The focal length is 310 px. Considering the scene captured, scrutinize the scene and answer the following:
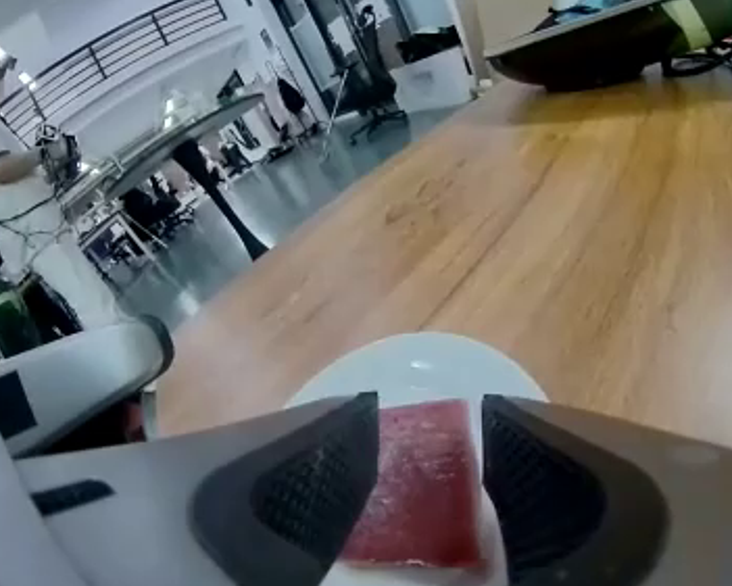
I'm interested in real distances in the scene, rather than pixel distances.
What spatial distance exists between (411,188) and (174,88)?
619.9 cm

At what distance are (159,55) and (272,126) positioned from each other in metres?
2.47

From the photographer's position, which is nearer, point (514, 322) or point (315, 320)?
point (514, 322)

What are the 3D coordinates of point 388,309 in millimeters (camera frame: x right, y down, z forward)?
(16, 12, 218)

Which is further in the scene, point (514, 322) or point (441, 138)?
point (441, 138)

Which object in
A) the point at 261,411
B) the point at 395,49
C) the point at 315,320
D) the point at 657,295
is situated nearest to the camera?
the point at 657,295

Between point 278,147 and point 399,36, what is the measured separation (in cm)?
253.6

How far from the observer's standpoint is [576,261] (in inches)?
6.30

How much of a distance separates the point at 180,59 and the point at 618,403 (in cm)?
663.6

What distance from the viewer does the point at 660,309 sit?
0.370 feet

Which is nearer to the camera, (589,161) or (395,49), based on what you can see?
(589,161)

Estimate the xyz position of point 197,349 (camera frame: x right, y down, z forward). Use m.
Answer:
(-0.179, 0.062, 0.327)

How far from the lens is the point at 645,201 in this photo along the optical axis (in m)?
0.16

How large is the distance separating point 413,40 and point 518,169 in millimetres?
3452

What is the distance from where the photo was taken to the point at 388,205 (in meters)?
0.34

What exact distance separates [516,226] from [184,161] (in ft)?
4.78

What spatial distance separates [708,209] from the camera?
4.84 inches

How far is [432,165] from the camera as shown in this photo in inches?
14.69

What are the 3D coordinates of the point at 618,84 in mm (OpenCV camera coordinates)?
(359, -298, 303)

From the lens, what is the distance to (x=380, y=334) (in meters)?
0.21

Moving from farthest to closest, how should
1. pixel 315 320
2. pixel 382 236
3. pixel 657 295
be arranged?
1. pixel 382 236
2. pixel 315 320
3. pixel 657 295

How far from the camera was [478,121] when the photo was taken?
42.5cm

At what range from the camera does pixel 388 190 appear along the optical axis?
38.0 centimetres
